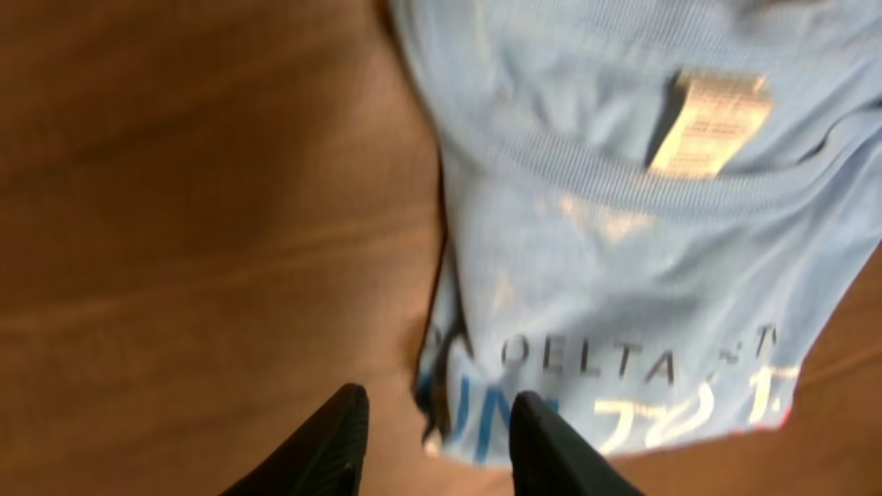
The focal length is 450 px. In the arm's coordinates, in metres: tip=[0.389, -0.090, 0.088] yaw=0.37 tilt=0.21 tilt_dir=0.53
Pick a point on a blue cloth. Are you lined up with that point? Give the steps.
Blue cloth: pixel (641, 287)
Going straight down, the gripper lands at: (391, 236)
Offset right in the image ≈ 0.097 m
Offset up in the image ≈ -0.018 m
Image right, in the arm's axes = (cos(yaw), sin(yaw)) = (cos(0.37), sin(0.37)) = (0.932, 0.362)
Image up, in the arm's axes = (-sin(yaw), cos(yaw)) = (-0.362, 0.932)
Move = offset right · image right + offset up · image up = 0.097 · (0.932, 0.362) + (-0.018) · (-0.362, 0.932) = (0.097, 0.018) m
Target = tip + move = (0.389, -0.090) + (0.097, 0.018) = (0.486, -0.072) m
Length of the move = √(0.097² + 0.018²) = 0.099 m
Lined up (within 0.02 m)? 0.099 ≥ 0.02, so no
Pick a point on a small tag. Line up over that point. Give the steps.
Small tag: pixel (726, 105)
Going straight down, the gripper lands at: (391, 236)
Offset right in the image ≈ 0.104 m
Offset up in the image ≈ 0.054 m
Image right, in the arm's axes = (cos(yaw), sin(yaw)) = (cos(0.37), sin(0.37)) = (0.932, 0.362)
Image up, in the arm's axes = (-sin(yaw), cos(yaw)) = (-0.362, 0.932)
Move = offset right · image right + offset up · image up = 0.104 · (0.932, 0.362) + 0.054 · (-0.362, 0.932) = (0.077, 0.088) m
Target = tip + move = (0.389, -0.090) + (0.077, 0.088) = (0.466, -0.002) m
Length of the move = √(0.077² + 0.088²) = 0.117 m
Lined up already (within 0.02 m)? 0.117 ≥ 0.02, so no
